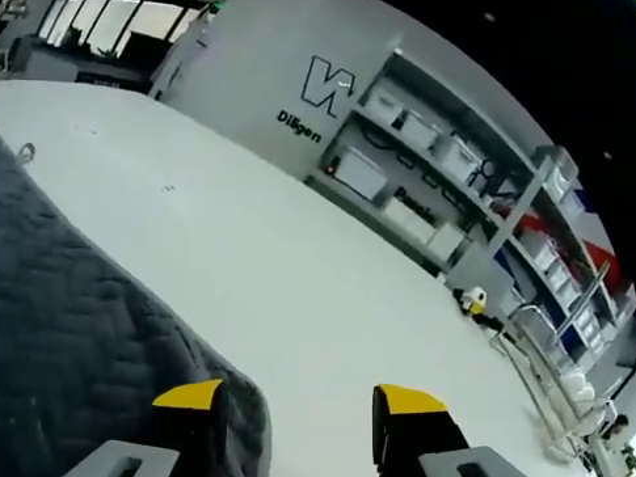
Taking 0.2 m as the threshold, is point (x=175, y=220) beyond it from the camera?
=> Yes
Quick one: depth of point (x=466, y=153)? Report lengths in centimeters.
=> 177.8 cm
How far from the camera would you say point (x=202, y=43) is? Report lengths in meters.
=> 2.018 m
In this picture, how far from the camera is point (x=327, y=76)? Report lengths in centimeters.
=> 225.7 cm
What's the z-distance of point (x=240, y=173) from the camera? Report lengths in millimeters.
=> 565 mm
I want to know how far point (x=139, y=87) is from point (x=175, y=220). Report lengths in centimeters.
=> 259.0 cm
